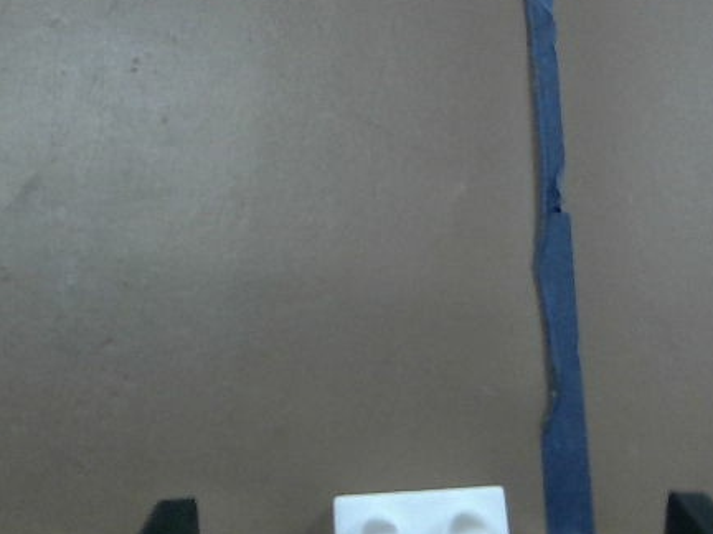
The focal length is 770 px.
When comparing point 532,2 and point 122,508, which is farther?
point 532,2

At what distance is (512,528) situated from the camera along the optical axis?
16.1 centimetres

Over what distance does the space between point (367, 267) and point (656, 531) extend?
0.273 ft

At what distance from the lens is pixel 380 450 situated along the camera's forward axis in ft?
0.545

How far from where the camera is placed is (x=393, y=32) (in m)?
0.199

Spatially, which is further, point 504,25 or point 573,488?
point 504,25

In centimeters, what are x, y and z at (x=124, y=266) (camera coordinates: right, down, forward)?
(-5.4, 0.0, 17.9)

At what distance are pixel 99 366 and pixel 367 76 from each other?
95 millimetres

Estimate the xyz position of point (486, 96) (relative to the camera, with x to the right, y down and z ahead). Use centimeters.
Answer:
(3.3, -4.3, 19.3)

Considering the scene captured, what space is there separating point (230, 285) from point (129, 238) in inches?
1.06

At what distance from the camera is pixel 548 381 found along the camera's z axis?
17.1 centimetres

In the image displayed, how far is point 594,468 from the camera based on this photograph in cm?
16.5

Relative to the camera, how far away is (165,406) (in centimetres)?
16.9

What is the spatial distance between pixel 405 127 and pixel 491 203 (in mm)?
29

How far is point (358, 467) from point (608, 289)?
0.070 m

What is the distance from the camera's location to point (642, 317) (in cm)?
17.5

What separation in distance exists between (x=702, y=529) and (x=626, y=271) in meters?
0.065

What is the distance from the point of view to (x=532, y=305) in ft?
0.577

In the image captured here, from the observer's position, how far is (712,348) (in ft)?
0.567

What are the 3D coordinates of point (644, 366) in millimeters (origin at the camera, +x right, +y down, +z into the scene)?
(64, 22, 171)

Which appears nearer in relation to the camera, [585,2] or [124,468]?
[124,468]
